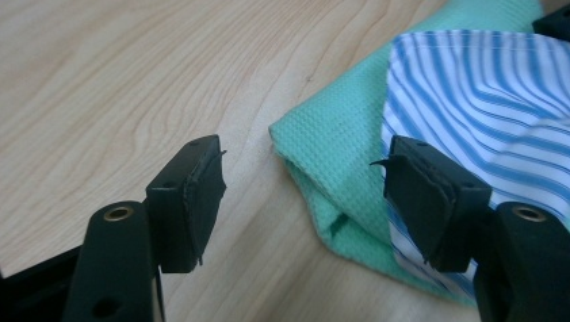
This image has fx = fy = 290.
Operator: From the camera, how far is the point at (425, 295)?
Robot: About 4.5 in
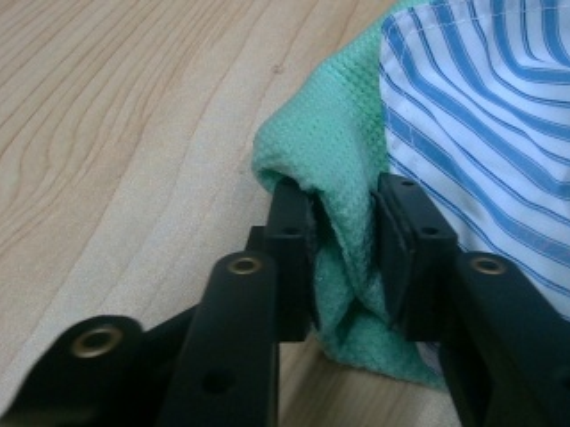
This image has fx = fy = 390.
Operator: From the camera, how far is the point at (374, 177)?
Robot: About 4.0 in
